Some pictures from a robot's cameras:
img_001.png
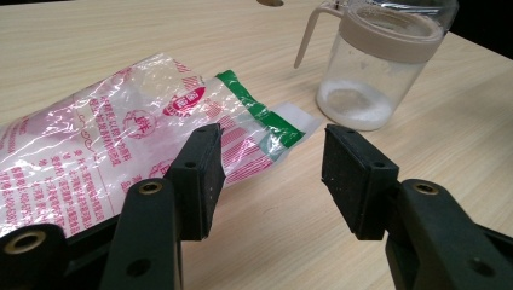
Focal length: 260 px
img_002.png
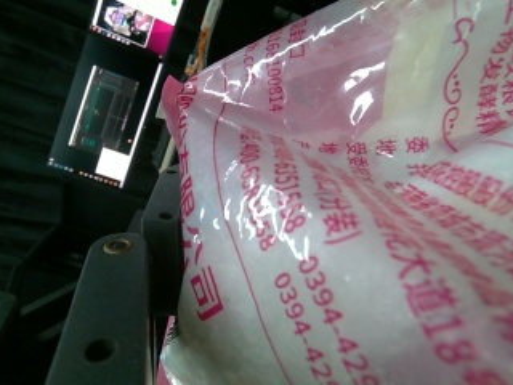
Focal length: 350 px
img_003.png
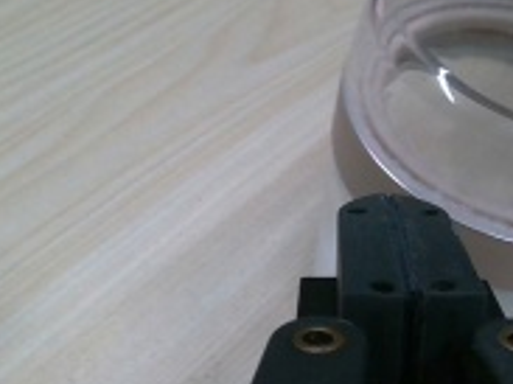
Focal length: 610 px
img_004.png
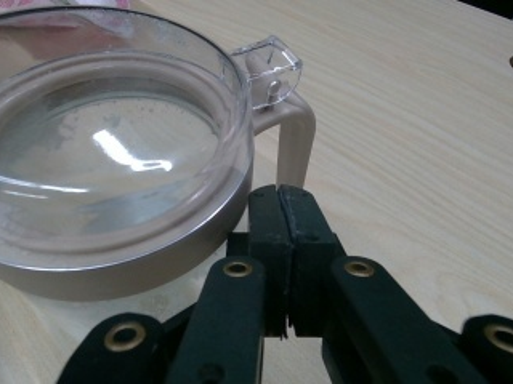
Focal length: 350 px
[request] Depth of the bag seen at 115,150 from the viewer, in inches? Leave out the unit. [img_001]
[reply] 5.7
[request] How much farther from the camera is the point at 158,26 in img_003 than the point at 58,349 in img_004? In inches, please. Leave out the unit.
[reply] 6.1
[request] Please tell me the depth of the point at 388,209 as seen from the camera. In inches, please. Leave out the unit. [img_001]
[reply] 3.0
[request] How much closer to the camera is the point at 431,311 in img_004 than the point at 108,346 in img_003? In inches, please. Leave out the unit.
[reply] 1.1
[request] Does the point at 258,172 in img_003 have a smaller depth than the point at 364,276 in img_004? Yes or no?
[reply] no
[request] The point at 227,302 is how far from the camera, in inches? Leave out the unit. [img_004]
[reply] 2.4
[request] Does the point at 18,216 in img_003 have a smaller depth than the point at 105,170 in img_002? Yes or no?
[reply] yes
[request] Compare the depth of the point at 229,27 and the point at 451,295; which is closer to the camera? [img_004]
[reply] point at 451,295
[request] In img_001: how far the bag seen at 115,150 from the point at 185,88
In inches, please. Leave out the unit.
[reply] 2.3
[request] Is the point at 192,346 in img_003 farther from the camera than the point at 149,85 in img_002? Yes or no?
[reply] no
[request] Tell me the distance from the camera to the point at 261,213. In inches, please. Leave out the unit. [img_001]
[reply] 7.2
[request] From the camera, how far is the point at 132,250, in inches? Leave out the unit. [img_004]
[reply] 3.1
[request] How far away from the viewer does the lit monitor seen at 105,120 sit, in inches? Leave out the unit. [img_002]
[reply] 55.5
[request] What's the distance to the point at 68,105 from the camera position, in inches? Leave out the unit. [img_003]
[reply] 10.4
